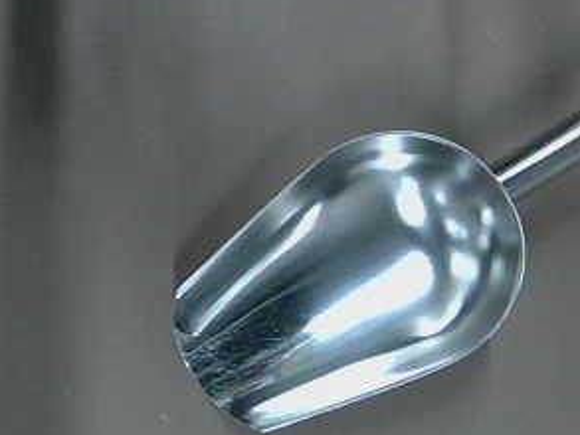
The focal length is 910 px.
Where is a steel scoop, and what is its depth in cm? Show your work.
Pixel: (379, 267)
Opposite edges: (416, 133), (496, 327)
Size in the image = √((496 − 416)² + (327 − 133)²) = 210 px
Physical size ≈ 8.4 cm
Distance = focal length × physical size / size in the image = 910 × 8.4 / 210 = 36.4 cm
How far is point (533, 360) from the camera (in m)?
0.399
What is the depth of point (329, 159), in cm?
37.1
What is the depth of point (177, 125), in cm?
40.8
